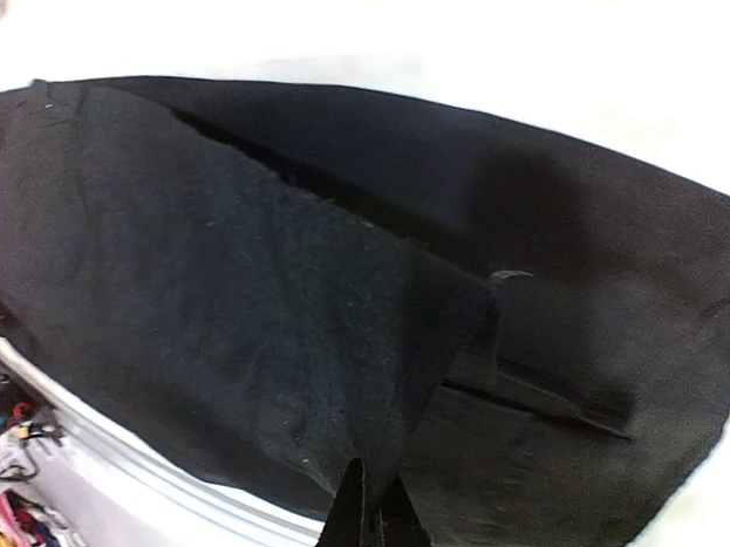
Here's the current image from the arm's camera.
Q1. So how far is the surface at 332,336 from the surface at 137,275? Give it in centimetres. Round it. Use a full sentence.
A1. Taking depth into account, the surface at 332,336 and the surface at 137,275 are 12 cm apart.

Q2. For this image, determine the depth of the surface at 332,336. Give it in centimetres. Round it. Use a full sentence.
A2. Seen from the camera, the surface at 332,336 lies at a depth of 18 cm.

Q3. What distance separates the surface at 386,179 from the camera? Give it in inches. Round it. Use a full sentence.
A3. The depth of the surface at 386,179 is 6 in.

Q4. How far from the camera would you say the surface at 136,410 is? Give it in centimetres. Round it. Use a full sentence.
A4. The surface at 136,410 appears at a camera distance of 23 cm.

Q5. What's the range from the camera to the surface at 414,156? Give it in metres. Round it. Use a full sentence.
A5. The surface at 414,156 has a depth from the camera of 0.15 m.

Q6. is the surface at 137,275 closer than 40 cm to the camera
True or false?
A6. True

